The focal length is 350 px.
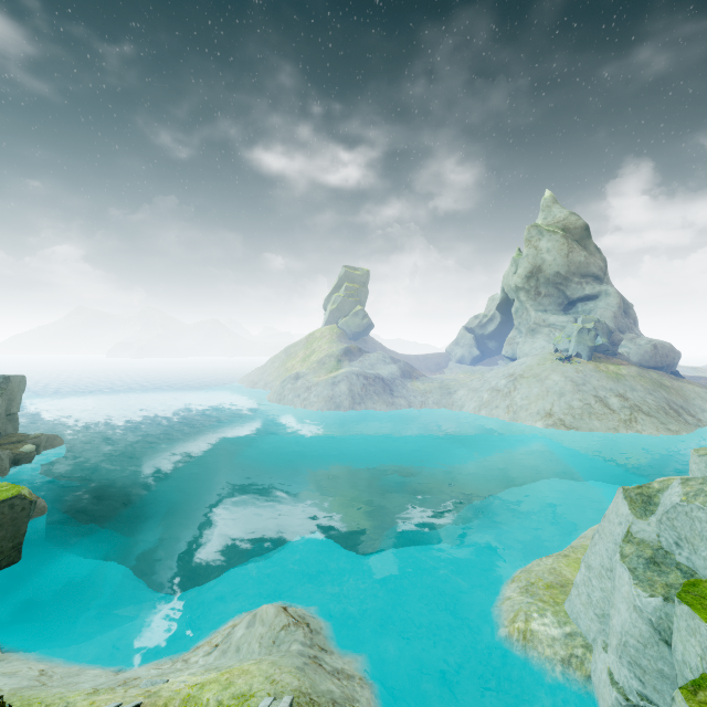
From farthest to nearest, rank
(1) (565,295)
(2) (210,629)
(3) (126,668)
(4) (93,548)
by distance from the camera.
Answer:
(1) (565,295)
(4) (93,548)
(2) (210,629)
(3) (126,668)

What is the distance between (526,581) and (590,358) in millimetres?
37792

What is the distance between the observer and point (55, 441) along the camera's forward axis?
26562 mm

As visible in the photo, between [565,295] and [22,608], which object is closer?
[22,608]

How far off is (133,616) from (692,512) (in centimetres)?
1491

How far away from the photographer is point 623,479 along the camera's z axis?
2784cm

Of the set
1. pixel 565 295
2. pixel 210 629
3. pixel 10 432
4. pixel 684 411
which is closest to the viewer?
pixel 210 629

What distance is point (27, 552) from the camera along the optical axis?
14.4 metres

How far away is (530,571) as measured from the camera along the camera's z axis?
11516 mm

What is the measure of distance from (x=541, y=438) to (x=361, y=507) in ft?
59.2

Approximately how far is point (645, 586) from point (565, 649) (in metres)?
3.32

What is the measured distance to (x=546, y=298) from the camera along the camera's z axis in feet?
173

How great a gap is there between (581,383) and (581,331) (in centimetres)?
845

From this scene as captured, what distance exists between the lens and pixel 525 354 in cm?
4866

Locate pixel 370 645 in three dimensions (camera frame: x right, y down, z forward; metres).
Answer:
(0.45, 7.71, 9.33)

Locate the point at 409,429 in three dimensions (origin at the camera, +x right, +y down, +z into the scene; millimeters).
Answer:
(6169, 8369, 39094)

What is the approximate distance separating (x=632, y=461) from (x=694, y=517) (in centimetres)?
2904

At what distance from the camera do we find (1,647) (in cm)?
885

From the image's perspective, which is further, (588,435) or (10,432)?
(588,435)

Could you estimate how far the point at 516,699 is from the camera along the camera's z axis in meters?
8.16

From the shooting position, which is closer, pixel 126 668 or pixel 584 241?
pixel 126 668

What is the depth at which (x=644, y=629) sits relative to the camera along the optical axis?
6633 millimetres

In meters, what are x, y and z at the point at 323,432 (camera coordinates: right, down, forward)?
(-3.36, 8.74, 39.09)
